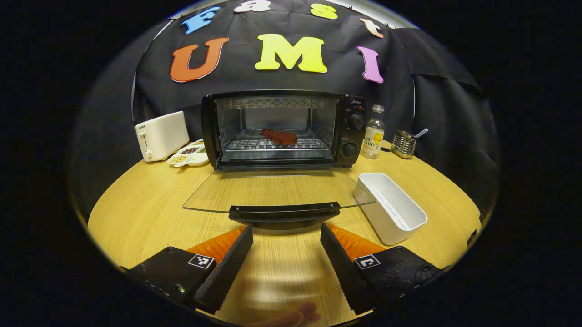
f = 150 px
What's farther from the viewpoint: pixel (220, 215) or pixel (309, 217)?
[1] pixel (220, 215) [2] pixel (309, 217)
[1] pixel (220, 215)

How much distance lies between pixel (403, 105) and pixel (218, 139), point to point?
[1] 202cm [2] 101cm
[2] 101cm

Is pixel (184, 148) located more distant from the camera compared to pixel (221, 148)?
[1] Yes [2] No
[1] Yes

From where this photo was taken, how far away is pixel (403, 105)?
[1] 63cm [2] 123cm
[1] 63cm

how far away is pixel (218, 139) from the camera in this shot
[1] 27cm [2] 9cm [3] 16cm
[1] 27cm

